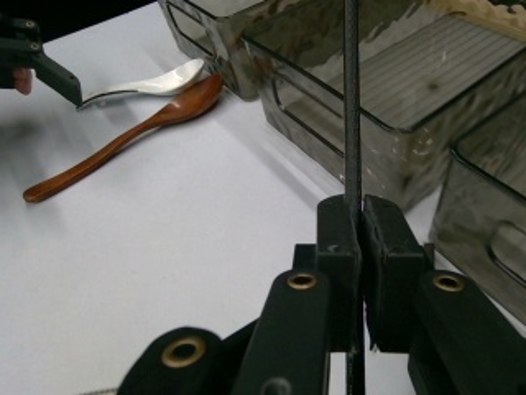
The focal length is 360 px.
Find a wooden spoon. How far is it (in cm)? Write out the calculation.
Location: (196, 99)
Edge pixels: (34, 202), (221, 83)
Size in pixels = √((221 - 34)² + (202 - 83)²) = 222 px
Real size ≈ 17.5 cm
Distance = focal length · real size / size in pixels = 360 · 17.5 / 222 = 28.4 cm
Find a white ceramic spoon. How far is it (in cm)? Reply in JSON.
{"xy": [165, 86], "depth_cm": 33.8}
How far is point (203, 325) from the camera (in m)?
0.200
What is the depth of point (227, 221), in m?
0.243
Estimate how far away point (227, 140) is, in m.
0.295
